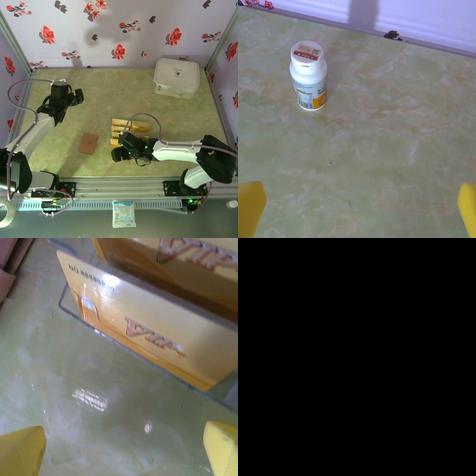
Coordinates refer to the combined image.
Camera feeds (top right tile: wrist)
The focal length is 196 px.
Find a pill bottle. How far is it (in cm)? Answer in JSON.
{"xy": [308, 76], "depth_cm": 25.0}
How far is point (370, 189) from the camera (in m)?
0.277
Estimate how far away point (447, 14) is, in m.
0.388
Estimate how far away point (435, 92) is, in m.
0.376
